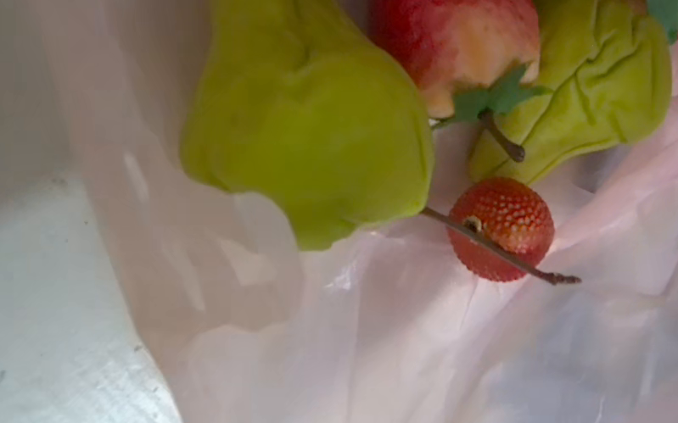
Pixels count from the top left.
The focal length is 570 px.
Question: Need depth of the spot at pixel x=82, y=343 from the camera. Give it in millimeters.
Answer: 177 millimetres.

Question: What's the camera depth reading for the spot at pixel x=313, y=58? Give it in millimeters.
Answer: 140 millimetres.

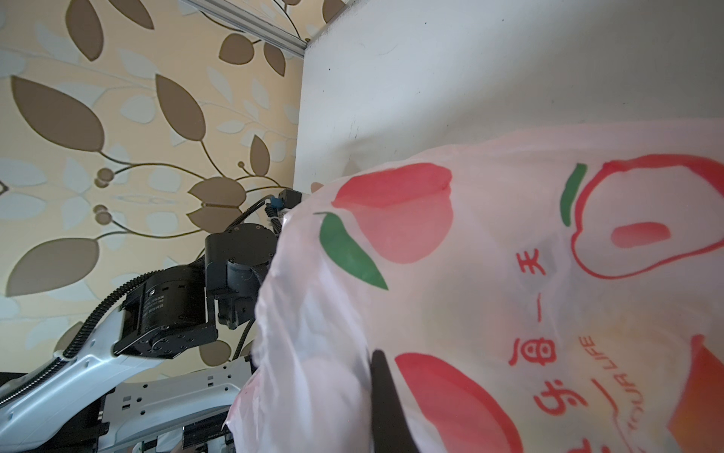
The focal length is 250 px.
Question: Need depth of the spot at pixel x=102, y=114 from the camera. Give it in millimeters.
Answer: 574 millimetres.

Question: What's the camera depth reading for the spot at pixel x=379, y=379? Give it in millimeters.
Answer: 79 millimetres.

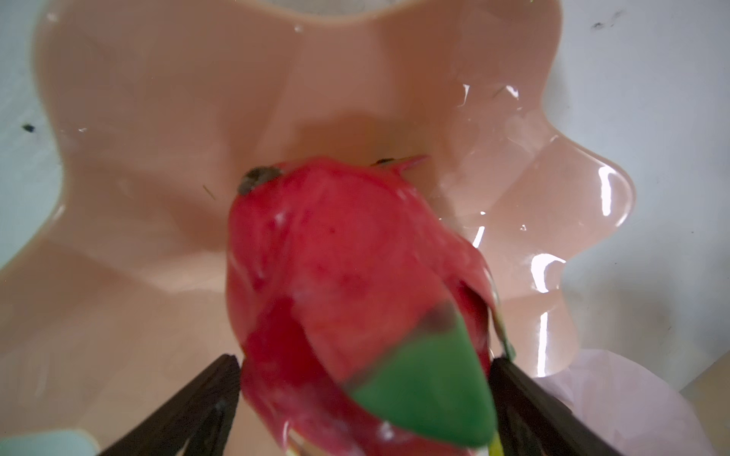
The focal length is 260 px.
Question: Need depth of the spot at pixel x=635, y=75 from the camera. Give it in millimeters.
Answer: 172 millimetres.

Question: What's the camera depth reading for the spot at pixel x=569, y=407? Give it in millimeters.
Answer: 181 millimetres.

